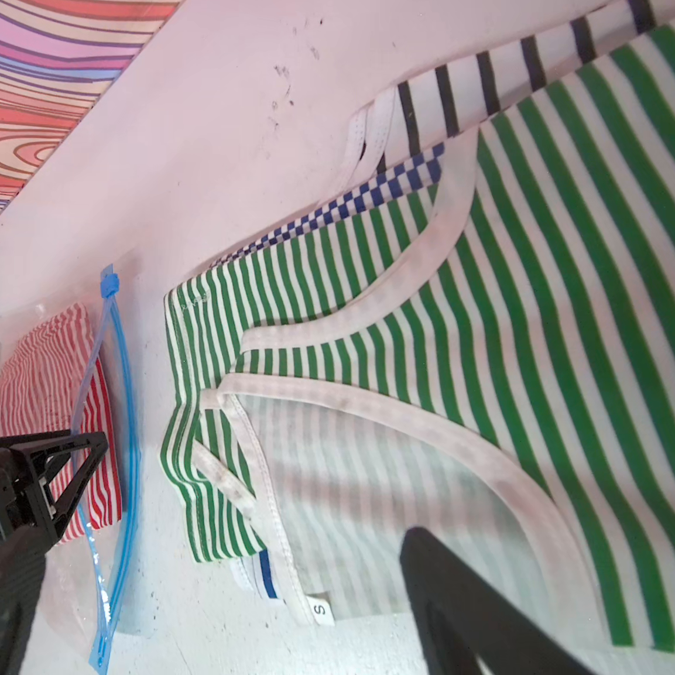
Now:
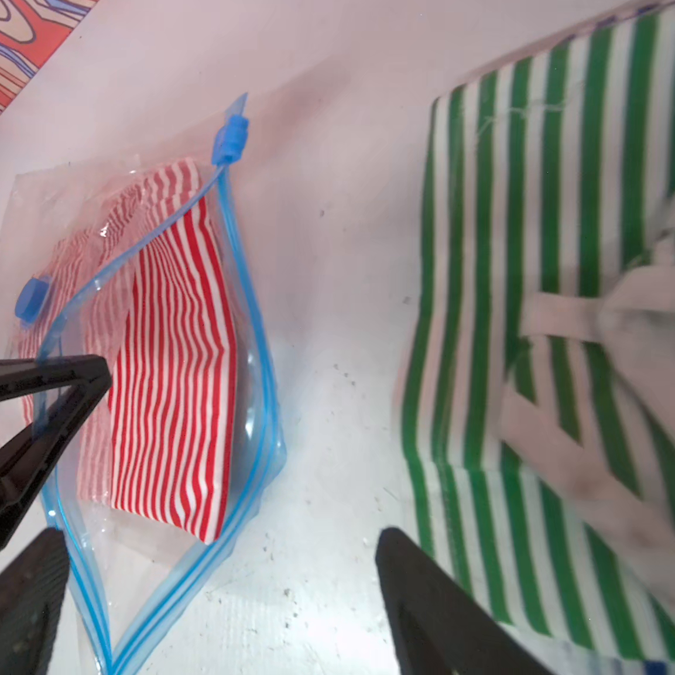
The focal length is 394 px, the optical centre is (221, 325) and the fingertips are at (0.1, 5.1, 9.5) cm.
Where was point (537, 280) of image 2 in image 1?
[212, 381]
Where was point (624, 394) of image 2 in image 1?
[232, 433]
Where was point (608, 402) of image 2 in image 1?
[229, 438]
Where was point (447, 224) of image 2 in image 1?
[179, 355]
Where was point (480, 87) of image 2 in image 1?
[178, 291]
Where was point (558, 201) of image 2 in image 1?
[213, 344]
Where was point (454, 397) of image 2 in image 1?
[181, 445]
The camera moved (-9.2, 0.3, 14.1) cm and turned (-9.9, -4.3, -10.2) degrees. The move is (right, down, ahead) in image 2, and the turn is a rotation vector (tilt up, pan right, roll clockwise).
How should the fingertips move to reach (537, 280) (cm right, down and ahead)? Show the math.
In image 1: (212, 381)
Lens distortion: small
Without the rotation = (212, 381) rotated by (9.9, 4.3, 10.2) degrees = (238, 313)
Parallax in x = 238 - 537 = -299 px
Pixels from centre = 238 - 221 = 17 px
Depth = (focal length * move right - pixels from centre * move ahead) / parallax = (394 * (-9.2) - 17 * 14.1) / (-299) = (-3624.8 - 239.7) / (-299) = -3864.5 / (-299) = 12.9 cm
Right of the camera = (x - centre x) * depth / focal length = (537 - 221) * 12.9 / 394 = 10.3 cm
Down from the camera = (y - centre y) * depth / focal length = (280 - 325) * 12.9 / 394 = -1.5 cm
From the fingertips = (right, down, depth) - fingertips = (10.3, -1.5, 12.9) - (0.1, 5.1, 9.5) = (10.2, -6.6, 3.4) cm
Is that point where the fingertips would close? no
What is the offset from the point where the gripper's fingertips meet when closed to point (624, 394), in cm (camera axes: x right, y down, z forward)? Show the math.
In image 1: (232, 433)
Lens distortion: small
Without the rotation = (232, 433) rotated by (9.9, 4.3, 10.2) degrees = (248, 366)
Parallax in x = 248 - 624 = -376 px
Pixels from centre = 248 - 221 = 27 px
Depth = (focal length * move right - pixels from centre * move ahead) / parallax = (394 * (-9.2) - 27 * 14.1) / (-376) = (-3624.8 - 380.7) / (-376) = -4005.5 / (-376) = 10.7 cm
Right of the camera ≈ 11.0 cm
Down from the camera ≈ 1.7 cm
From the fingertips = (right, down, depth) - fingertips = (11.0, 1.7, 10.7) - (0.1, 5.1, 9.5) = (10.9, -3.4, 1.2) cm
Is that point where the fingertips would close? no
